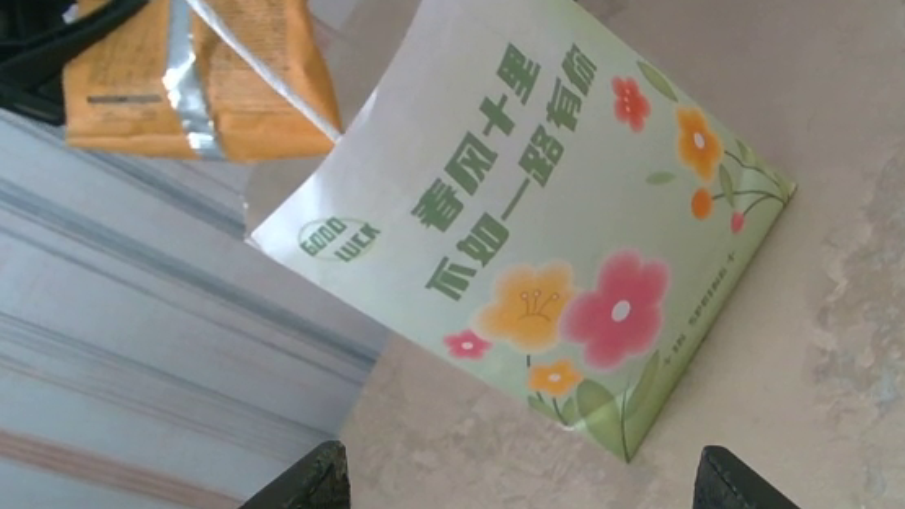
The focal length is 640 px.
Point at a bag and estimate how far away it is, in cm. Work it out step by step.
Position in the image: (527, 203)
Opposite edges: (423, 347), (613, 37)
Apparent span = √((613 − 423)² + (347 − 37)²) = 364 px
Physical span ≈ 17.7 cm
Depth = focal length × physical span / apparent span = 640 × 17.7 / 364 = 31.1 cm
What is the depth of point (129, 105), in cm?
32.1
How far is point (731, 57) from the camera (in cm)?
51.7
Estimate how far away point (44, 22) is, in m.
0.331
